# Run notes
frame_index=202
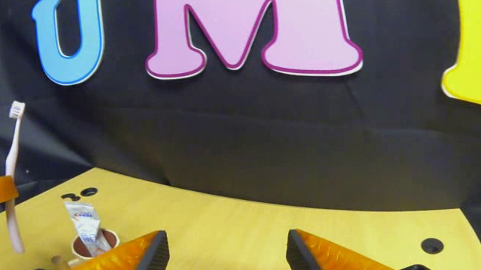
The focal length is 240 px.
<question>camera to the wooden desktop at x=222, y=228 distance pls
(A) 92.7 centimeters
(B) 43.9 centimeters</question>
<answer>(B)</answer>
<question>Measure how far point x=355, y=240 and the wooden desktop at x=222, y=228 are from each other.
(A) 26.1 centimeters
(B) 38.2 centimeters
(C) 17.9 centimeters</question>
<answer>(A)</answer>
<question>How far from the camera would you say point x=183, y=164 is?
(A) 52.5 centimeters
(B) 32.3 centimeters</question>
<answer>(A)</answer>
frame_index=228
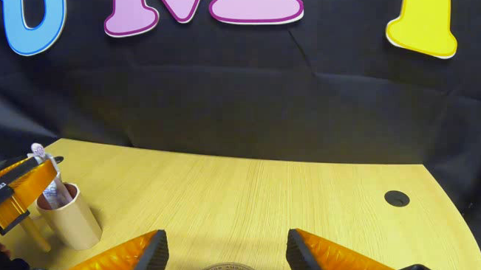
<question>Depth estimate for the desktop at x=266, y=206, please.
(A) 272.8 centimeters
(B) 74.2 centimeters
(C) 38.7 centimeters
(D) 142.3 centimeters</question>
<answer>(C)</answer>
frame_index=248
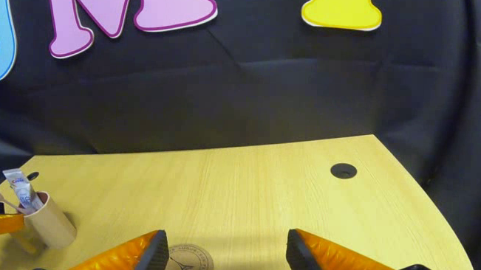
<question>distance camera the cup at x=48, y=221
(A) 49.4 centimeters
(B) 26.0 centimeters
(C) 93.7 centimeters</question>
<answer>(B)</answer>
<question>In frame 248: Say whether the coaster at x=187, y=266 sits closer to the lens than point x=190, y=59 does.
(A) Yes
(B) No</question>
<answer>(A)</answer>
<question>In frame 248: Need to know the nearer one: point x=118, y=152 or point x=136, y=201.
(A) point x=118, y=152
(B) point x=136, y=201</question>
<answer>(B)</answer>
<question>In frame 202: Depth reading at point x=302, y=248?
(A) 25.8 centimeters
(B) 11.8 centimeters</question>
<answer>(B)</answer>
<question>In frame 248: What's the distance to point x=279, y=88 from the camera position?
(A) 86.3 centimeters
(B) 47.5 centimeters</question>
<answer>(B)</answer>
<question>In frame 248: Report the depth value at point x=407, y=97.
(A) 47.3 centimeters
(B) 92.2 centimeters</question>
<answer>(A)</answer>
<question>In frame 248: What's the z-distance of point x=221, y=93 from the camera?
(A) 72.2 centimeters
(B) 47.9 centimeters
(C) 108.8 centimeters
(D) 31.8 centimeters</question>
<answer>(B)</answer>
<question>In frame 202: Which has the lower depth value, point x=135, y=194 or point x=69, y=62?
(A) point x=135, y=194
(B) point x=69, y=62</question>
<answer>(B)</answer>
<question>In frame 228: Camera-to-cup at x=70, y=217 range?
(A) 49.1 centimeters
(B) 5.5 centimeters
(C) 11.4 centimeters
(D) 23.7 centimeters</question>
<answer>(D)</answer>
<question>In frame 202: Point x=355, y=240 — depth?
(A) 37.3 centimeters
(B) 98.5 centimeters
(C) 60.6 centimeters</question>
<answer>(A)</answer>
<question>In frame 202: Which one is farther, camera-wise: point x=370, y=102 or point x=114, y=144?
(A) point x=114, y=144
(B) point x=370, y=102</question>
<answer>(A)</answer>
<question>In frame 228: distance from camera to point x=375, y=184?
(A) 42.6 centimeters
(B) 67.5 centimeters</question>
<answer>(A)</answer>
